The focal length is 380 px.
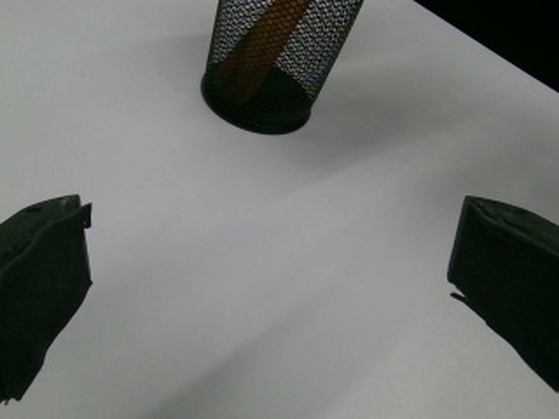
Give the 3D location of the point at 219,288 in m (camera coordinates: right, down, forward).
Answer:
(-0.028, 0.037, 0.175)

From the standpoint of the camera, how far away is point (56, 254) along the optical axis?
0.234 feet

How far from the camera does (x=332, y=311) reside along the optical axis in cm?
18.8

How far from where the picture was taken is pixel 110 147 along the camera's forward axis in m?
0.208

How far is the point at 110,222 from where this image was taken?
0.585 ft

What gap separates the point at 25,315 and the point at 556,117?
506 mm

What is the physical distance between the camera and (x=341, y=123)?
0.295 meters

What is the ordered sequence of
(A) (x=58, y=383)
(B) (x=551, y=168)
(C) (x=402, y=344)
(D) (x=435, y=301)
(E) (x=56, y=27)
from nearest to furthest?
(A) (x=58, y=383) < (C) (x=402, y=344) < (D) (x=435, y=301) < (E) (x=56, y=27) < (B) (x=551, y=168)

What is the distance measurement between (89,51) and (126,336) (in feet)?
0.684

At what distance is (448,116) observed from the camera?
1.166 ft

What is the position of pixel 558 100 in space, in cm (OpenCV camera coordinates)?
(31.4, -12.4, 45.9)

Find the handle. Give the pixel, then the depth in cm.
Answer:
(259, 44), 22.0 cm

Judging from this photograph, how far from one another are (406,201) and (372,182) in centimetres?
2.5

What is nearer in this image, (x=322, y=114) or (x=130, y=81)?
(x=130, y=81)

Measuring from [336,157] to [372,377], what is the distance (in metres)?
0.145

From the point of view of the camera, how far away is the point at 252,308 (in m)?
0.175

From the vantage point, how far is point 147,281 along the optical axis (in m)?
0.166

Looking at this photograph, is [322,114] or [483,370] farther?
[322,114]
